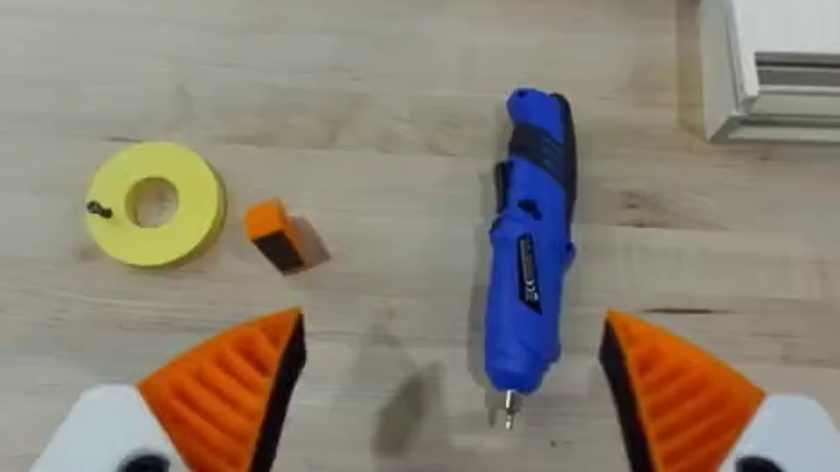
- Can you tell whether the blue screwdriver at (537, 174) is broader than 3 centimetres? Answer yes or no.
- Yes.
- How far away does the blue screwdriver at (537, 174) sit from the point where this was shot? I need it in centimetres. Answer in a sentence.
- The blue screwdriver at (537, 174) lies at roughly 42.5 centimetres from the camera.
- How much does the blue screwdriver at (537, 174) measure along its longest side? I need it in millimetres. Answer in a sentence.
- Measured end to end, the blue screwdriver at (537, 174) is approximately 202 millimetres.
